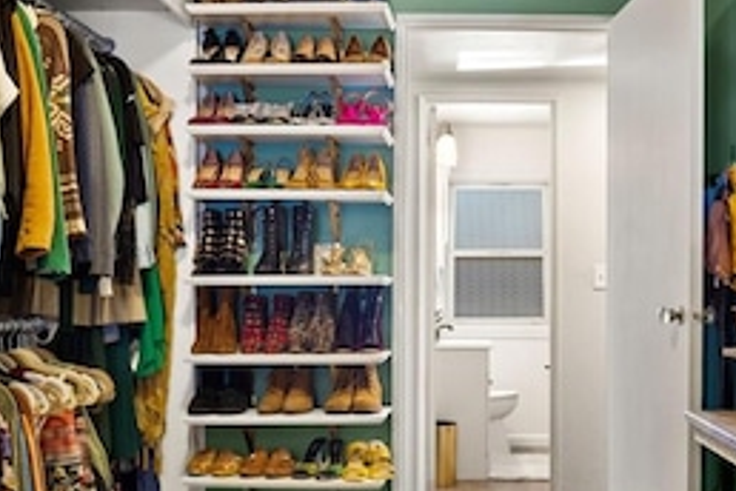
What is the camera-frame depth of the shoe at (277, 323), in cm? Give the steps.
Opposite edges: (282, 292), (276, 353)
True size across the view ≈ 22.2 cm
Size in the image = √((282 − 276)² + (353 − 292)²) = 61 px
Focal length ≈ 810 px
Distance from the camera = focal length × true size / size in the image = 810 × 22.2 / 61 = 294.8 cm
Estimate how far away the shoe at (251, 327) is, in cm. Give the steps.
Opposite edges: (254, 292), (251, 353)
True size across the view ≈ 22.2 cm
Size in the image = √((254 − 251)² + (353 − 292)²) = 61 px
Distance from the camera = focal length × true size / size in the image = 810 × 22.2 / 61 = 294.8 cm
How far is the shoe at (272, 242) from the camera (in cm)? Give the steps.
Opposite edges: (270, 203), (269, 273)
True size across the view ≈ 25.4 cm
Size in the image = √((270 − 269)² + (273 − 203)²) = 70 px
Distance from the camera = focal length × true size / size in the image = 810 × 25.4 / 70 = 293.9 cm
